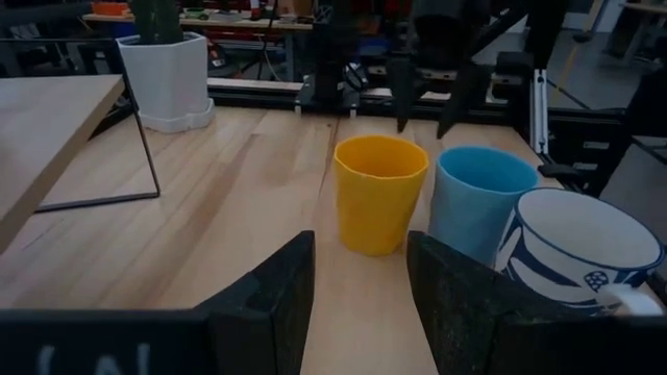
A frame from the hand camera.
1. Would `dist(the blue mug at pixel (x=485, y=176)) < dist(the white handle at pixel (x=615, y=293))` evaluate to true, with dist measured from the camera?
No
2. Hit the blue mug at pixel (x=485, y=176) from its right side, as seen in the image: would it move toward the picture's middle?
Yes
3. Would the lens need a longer focus distance for the white handle at pixel (x=615, y=293) than for the blue mug at pixel (x=485, y=176)?
No
